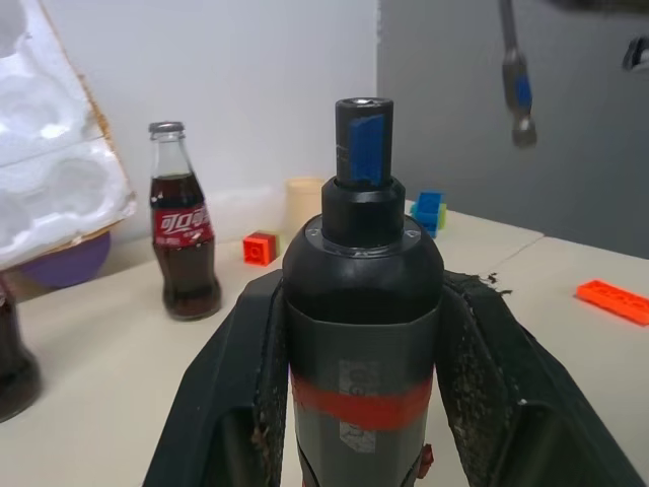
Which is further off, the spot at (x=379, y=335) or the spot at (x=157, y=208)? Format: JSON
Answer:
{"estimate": "spot at (x=157, y=208)"}
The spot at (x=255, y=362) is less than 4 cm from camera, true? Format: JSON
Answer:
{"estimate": false}
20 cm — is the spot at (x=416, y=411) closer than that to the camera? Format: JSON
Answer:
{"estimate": true}
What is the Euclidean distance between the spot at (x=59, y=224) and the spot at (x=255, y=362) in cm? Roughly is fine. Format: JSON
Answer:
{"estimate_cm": 44}
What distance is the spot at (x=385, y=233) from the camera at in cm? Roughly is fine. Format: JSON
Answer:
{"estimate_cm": 7}
